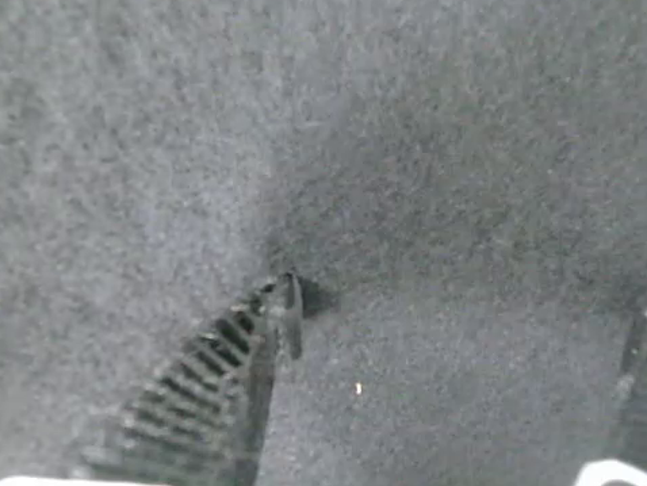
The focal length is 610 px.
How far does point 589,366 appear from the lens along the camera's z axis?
0.423 ft

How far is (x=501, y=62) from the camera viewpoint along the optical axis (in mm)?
102

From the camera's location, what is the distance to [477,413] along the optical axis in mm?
134

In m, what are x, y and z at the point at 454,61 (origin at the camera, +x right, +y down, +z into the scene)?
(0.022, -0.031, 0.102)

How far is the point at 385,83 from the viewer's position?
0.103 m

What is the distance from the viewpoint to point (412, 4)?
9.8cm

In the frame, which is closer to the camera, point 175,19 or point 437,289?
point 175,19

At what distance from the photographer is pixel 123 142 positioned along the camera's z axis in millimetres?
108

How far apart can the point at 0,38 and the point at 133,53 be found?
2.1cm

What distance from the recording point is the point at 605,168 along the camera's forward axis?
0.110 metres

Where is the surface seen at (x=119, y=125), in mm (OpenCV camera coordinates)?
(-35, -20, 107)

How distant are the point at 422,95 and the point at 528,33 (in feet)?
0.065

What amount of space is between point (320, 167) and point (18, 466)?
9.6 cm

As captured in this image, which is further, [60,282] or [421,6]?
[60,282]

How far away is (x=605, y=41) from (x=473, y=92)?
2.3 centimetres

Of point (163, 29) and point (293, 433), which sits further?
point (293, 433)

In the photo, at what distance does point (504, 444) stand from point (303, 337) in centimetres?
5.2

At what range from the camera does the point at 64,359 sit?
128 millimetres

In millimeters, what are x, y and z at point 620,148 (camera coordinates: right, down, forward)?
(53, -17, 108)

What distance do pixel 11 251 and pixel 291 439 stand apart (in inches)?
2.70

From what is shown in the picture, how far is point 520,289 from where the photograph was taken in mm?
121
